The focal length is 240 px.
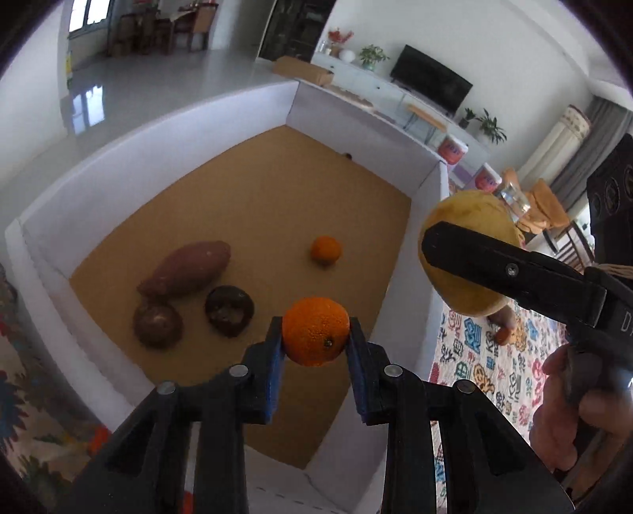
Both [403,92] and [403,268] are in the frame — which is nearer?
[403,268]

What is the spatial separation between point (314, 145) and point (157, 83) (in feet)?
7.80

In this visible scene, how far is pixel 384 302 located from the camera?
0.26 meters

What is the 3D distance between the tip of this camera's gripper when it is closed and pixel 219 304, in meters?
0.09

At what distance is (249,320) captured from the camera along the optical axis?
192 mm

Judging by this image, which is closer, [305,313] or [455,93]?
[305,313]

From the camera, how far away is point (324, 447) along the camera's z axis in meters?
0.15

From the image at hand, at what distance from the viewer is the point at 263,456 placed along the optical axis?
140 mm

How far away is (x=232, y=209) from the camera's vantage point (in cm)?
26.5

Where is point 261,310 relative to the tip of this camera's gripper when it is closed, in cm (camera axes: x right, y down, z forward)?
(-4.6, 0.9, 8.2)

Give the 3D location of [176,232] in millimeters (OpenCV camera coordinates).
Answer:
(-142, -30, 224)

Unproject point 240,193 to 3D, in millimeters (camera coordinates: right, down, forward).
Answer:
(-89, -84, 282)

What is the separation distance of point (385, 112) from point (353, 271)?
2.81 m

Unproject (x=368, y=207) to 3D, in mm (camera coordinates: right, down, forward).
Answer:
(82, -81, 350)

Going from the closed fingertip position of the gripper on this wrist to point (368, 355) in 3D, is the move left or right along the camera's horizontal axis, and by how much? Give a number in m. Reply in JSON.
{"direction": "right", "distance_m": 0.022}

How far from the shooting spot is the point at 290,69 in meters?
2.14

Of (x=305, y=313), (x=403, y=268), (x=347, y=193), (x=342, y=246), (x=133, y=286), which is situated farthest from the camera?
(x=347, y=193)

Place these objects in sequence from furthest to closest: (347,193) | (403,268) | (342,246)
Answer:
1. (347,193)
2. (342,246)
3. (403,268)

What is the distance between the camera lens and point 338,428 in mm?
160

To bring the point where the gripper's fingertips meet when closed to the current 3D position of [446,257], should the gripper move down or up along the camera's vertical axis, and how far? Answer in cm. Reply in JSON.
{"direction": "up", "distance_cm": 3.7}

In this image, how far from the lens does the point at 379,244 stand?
311 mm

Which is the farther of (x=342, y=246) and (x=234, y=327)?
(x=342, y=246)

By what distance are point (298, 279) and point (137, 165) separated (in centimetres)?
20.5

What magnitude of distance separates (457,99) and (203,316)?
308.5 centimetres

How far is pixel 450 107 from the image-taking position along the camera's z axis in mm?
2048

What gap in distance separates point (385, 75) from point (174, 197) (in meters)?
2.99

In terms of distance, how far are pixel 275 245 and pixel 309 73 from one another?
2.77 meters
